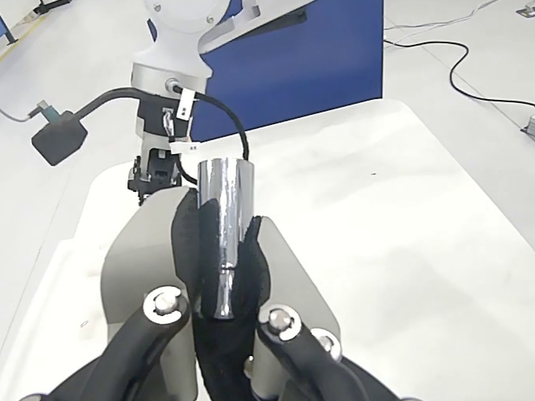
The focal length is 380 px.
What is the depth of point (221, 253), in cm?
12.2
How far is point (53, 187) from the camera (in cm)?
197.0
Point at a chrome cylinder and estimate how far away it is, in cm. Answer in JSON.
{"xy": [223, 182], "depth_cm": 12.9}
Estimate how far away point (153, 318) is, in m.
0.088
